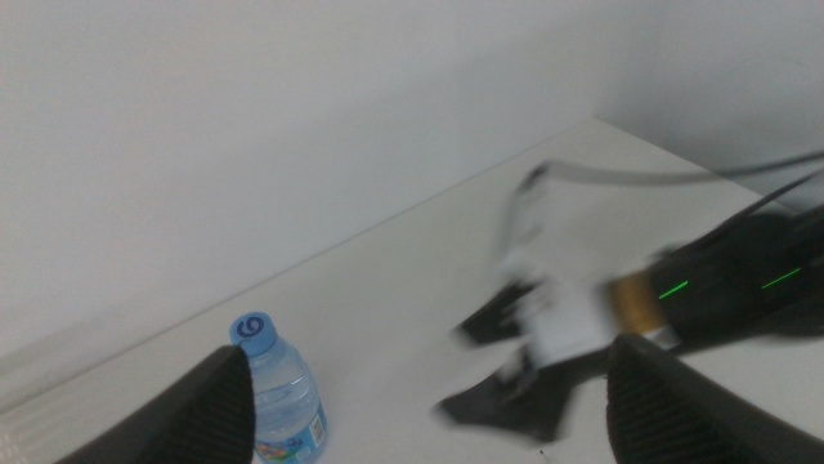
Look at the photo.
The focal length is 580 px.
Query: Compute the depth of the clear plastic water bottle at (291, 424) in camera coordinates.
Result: 468 millimetres.
